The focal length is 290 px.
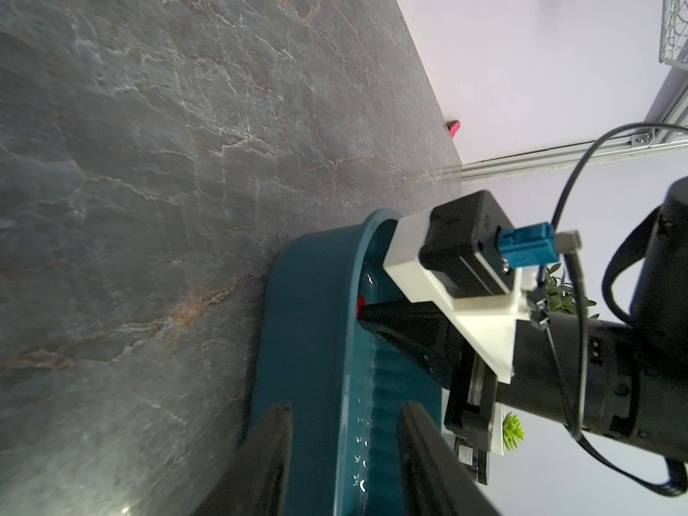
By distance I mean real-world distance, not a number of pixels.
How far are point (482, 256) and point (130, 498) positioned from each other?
0.503 ft

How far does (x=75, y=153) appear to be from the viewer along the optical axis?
9.4cm

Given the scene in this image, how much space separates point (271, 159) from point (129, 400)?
12.6 centimetres

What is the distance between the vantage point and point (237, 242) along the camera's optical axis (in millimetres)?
148

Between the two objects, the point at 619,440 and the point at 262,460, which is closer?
the point at 262,460

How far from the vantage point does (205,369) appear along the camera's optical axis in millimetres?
131

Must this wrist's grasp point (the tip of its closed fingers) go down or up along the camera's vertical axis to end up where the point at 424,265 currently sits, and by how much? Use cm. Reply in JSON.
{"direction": "up", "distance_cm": 4.7}

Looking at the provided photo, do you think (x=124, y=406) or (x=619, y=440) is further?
(x=619, y=440)

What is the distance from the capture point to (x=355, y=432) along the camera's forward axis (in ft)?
0.754

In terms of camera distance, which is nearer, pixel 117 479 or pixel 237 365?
pixel 117 479

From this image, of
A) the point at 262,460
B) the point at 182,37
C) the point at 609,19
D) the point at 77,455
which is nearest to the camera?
the point at 262,460

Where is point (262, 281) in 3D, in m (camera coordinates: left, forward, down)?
(0.046, 0.162, 0.013)

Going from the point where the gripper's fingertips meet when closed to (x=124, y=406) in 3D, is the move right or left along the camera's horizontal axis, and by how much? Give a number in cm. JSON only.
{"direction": "left", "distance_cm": 7.8}

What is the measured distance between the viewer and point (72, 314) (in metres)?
0.093

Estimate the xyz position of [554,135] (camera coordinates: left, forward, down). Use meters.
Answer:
(-0.469, 0.652, -0.255)

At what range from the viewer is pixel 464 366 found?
16.2 centimetres

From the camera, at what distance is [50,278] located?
0.290 feet

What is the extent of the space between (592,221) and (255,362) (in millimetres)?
813

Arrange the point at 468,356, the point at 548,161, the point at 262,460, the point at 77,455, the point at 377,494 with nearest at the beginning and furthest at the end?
1. the point at 262,460
2. the point at 77,455
3. the point at 468,356
4. the point at 377,494
5. the point at 548,161

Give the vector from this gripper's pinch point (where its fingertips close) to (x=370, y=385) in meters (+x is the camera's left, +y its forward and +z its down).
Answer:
(-0.024, 0.152, 0.051)

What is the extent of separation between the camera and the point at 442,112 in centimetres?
55.0

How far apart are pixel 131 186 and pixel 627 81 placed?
729 millimetres

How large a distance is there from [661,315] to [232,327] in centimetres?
18.9

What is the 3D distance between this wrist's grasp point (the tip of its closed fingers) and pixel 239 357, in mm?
73

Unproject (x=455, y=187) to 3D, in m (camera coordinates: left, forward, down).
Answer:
(-0.251, 0.658, -0.149)

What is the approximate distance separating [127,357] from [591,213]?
2.857 ft

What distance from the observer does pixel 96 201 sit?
9.8cm
